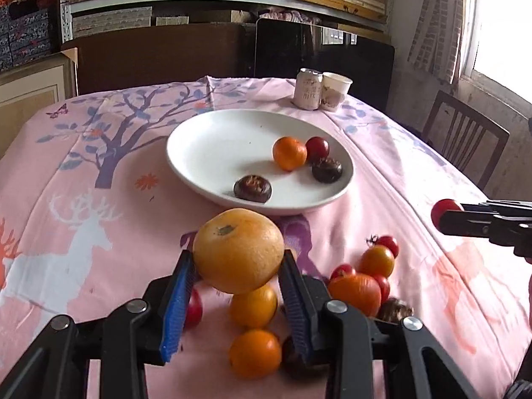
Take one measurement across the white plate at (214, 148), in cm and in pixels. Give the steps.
Physical size ~ 24.2 cm
Edge pixels: (167, 143), (351, 179)
Size in the image = sqrt((351 - 167)**2 + (179 - 143)**2) = 187 px
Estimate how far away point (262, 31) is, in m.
1.056
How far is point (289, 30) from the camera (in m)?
1.074
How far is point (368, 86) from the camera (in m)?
1.352
